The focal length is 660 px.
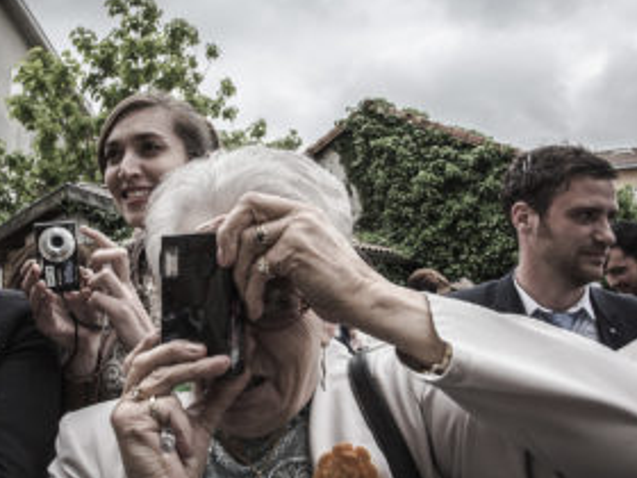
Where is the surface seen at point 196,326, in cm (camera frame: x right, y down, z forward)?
(-27, 19, 140)

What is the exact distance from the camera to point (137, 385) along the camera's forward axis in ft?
4.54

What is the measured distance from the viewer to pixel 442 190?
15.6m

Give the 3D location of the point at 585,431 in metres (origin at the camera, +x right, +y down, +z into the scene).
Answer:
(0.48, 0.35, 1.26)

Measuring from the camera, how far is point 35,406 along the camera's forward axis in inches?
71.7

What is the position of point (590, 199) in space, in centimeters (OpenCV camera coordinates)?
(160, -23, 413)

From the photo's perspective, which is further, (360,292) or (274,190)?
(274,190)

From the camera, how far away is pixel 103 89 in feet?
53.8

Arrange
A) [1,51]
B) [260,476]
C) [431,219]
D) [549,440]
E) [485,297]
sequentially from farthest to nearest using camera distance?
[1,51] > [431,219] > [485,297] > [260,476] > [549,440]

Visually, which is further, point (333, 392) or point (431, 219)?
point (431, 219)

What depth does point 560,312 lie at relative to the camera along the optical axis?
13.3 ft

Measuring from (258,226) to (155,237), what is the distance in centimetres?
55

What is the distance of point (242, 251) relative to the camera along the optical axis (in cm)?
143

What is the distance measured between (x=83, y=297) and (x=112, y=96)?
51.0ft

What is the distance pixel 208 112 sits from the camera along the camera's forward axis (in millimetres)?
18143

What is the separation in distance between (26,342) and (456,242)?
553 inches

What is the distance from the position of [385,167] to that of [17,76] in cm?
949

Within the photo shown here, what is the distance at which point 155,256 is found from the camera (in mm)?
1889

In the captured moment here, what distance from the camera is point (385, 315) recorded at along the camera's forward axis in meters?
1.31

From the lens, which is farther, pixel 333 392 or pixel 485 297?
pixel 485 297

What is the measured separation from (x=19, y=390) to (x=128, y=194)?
4.58 feet

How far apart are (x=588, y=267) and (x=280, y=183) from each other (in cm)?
285

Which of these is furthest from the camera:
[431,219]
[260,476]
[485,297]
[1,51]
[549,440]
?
[1,51]
